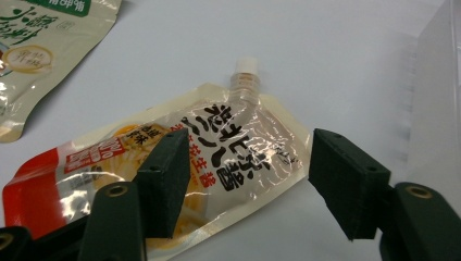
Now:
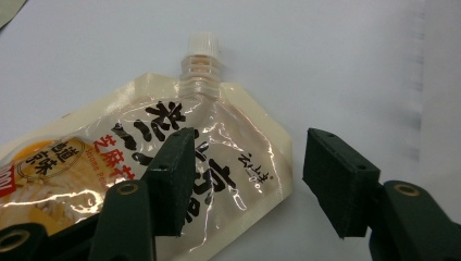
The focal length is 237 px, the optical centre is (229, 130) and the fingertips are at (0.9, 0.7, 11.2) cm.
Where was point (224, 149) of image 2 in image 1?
[261, 140]
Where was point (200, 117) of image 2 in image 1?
[244, 117]
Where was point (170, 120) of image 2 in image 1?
[221, 117]
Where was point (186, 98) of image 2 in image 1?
[234, 103]
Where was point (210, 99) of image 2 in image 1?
[251, 105]
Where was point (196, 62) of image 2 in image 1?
[242, 78]
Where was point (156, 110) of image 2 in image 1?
[211, 110]
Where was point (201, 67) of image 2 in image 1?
[246, 82]
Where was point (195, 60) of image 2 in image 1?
[242, 76]
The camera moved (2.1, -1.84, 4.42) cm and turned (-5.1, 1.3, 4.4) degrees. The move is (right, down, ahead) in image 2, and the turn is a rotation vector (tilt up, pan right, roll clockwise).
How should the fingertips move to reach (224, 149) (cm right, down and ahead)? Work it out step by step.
In image 1: (261, 140)
Lens distortion: small
Without the rotation = (261, 140) rotated by (5.1, -1.3, -4.4) degrees = (255, 117)
Parallax in y = 117 - 149 = -32 px
Pixels from centre = 117 - 130 = -13 px
Depth = (focal length · move down - pixels from centre · move ahead) / parallax = (237 · (-1.84) - (-13) · 4.42) / (-32) = (-436.08 - (-57.46)) / (-32) = -378.62 / (-32) = 11.8 cm
Right of the camera = (x - centre x) · depth / focal length = (224 - 229) · 11.8 / 237 = -0.2 cm
Down from the camera = (y - centre y) · depth / focal length = (149 - 130) · 11.8 / 237 = 0.9 cm
Offset = (right, down, depth) - fingertips = (-0.2, 0.9, 11.8) - (0.9, 0.7, 11.2) = (-1.1, 0.2, 0.6) cm
Between the fingers? yes
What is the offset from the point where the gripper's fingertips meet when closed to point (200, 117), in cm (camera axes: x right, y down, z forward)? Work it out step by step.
In image 1: (244, 117)
Lens distortion: small
Without the rotation = (244, 117) rotated by (5.1, -1.3, -4.4) degrees = (237, 95)
Parallax in x = 237 - 200 = 37 px
Pixels from centre = 237 - 229 = 8 px
Depth = (focal length · move right - pixels from centre · move ahead) / parallax = (237 · 2.1 - 8 · 4.42) / 37 = (497.7 - 35.36) / 37 = 462.34 / 37 = 12.5 cm
Right of the camera = (x - centre x) · depth / focal length = (200 - 229) · 12.5 / 237 = -1.5 cm
Down from the camera = (y - centre y) · depth / focal length = (117 - 130) · 12.5 / 237 = -0.7 cm
Offset = (right, down, depth) - fingertips = (-1.5, -0.7, 12.5) - (0.9, 0.7, 11.2) = (-2.4, -1.4, 1.3) cm
Between the fingers? no
